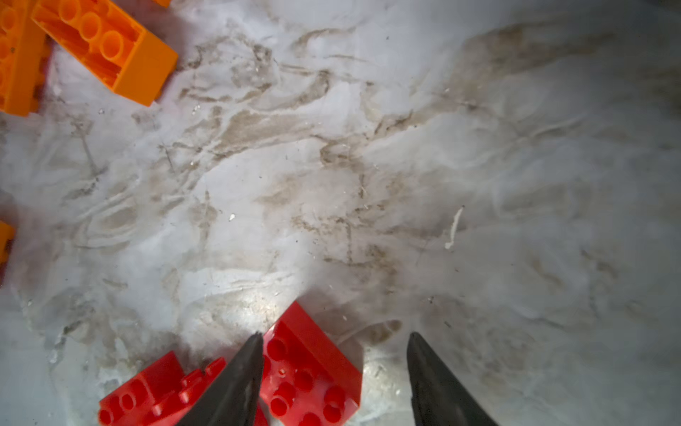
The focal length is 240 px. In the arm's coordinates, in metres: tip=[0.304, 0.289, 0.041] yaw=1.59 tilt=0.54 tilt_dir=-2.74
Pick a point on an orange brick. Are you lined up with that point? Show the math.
Orange brick: at (131, 61)
Where the gripper would land: (343, 321)
Gap right in the picture ≈ -0.095 m
Gap up in the picture ≈ 0.117 m
Picture right, in the arm's axes = (cos(yaw), sin(yaw)) = (cos(1.59), sin(1.59)) = (-0.019, 1.000)
Picture up, in the arm's axes = (-sin(yaw), cos(yaw)) = (-1.000, -0.019)
Move = gap right · picture right + gap up · picture up = -0.095 · (-0.019, 1.000) + 0.117 · (-1.000, -0.019) = (-0.115, -0.097) m
New position = tip + move = (0.304, 0.289) + (-0.115, -0.097) = (0.189, 0.192) m
Distance to move = √((-0.115)² + (-0.097)²) = 0.150 m
Lined up (within 0.02 m)? 0.150 ≥ 0.02, so no
